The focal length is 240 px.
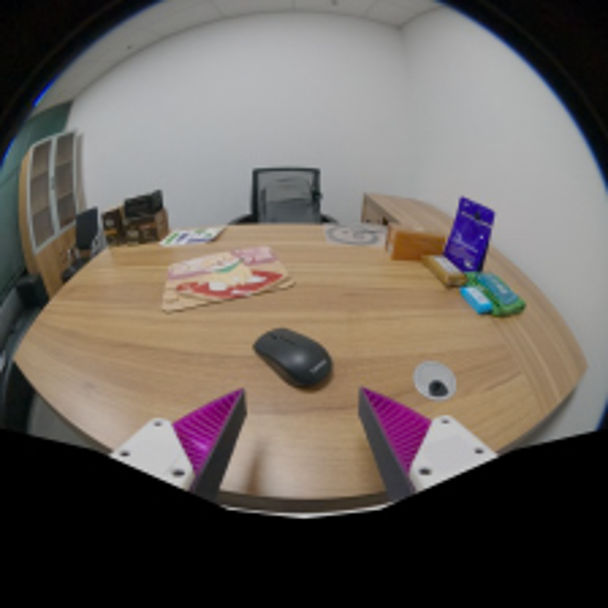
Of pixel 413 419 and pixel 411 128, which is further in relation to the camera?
pixel 411 128

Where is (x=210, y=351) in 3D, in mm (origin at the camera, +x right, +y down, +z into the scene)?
(-132, 68, 311)

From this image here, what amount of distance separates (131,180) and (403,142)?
2.397m

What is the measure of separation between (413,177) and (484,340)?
171.1 centimetres

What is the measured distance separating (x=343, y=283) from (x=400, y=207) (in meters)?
0.915

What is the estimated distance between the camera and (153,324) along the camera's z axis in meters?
0.347

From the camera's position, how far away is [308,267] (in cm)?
51.5

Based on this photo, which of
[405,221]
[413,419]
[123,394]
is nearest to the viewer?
[413,419]

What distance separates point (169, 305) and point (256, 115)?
5.697ft

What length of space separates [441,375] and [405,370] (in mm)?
54

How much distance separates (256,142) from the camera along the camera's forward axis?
1.495 metres

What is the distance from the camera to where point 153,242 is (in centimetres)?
65.4

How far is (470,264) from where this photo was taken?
1.638ft

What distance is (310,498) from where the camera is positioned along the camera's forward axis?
0.163 metres

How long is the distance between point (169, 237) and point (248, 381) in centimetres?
64.4

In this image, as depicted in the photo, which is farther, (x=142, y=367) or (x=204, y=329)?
(x=204, y=329)

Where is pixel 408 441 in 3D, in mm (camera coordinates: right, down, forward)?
(49, 64, 89)

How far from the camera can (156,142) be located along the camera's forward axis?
1.347 metres

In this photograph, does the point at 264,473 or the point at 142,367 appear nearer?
the point at 264,473

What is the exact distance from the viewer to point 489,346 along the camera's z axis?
1.046ft

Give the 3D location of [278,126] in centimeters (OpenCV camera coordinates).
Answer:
(-19.8, -134.1, 142.5)

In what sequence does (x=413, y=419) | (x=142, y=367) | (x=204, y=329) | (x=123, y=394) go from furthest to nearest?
1. (x=204, y=329)
2. (x=142, y=367)
3. (x=123, y=394)
4. (x=413, y=419)

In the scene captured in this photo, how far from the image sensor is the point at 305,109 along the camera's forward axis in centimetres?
135.0
